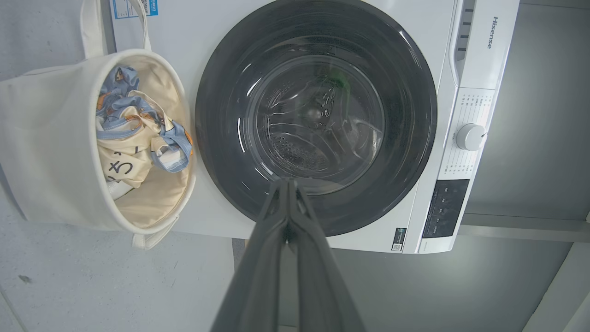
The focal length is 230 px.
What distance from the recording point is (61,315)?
41.9 cm

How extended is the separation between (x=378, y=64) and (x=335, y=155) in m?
0.204

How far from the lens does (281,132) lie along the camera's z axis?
0.528 m

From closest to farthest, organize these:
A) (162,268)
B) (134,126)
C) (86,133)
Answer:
(86,133) → (134,126) → (162,268)

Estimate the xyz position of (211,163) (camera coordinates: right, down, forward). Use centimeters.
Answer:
(-17.7, 0.5, 49.8)

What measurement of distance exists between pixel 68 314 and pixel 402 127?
30.65 inches

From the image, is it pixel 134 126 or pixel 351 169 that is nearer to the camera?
pixel 134 126

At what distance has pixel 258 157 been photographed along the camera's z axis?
534 mm

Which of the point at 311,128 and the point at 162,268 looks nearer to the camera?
the point at 311,128

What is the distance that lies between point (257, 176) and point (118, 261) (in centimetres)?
42.9

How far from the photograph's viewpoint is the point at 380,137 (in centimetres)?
47.7

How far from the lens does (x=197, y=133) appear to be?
487 millimetres

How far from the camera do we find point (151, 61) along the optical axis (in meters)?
0.393

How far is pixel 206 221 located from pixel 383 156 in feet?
1.546

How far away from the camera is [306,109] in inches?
19.97

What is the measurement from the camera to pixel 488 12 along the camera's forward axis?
37.4 cm

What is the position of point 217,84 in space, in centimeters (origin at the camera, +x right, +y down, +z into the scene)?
(-15.0, -15.3, 45.2)

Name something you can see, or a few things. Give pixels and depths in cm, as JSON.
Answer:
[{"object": "round white dial", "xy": [469, 136], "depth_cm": 43.6}, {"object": "dark control panel", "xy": [445, 207], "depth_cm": 50.0}]
